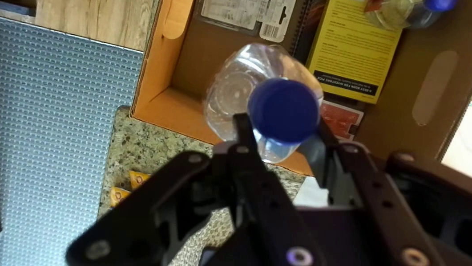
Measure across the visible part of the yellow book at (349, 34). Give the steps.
Real size: about 14.2 cm
Endpoints: (320, 25), (394, 50)
Apparent size = sqrt((394 - 320)^2 + (50 - 25)^2) = 78 px
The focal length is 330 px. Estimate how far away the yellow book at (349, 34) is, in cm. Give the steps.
Depth = focal length * real size / apparent size = 330 * 14.2 / 78 = 60.1 cm
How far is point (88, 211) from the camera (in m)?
1.74
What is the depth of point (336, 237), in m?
0.09
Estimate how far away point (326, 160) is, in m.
0.14
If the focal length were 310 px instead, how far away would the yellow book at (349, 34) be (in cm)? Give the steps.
Depth = focal length * real size / apparent size = 310 * 14.2 / 78 = 56.4 cm
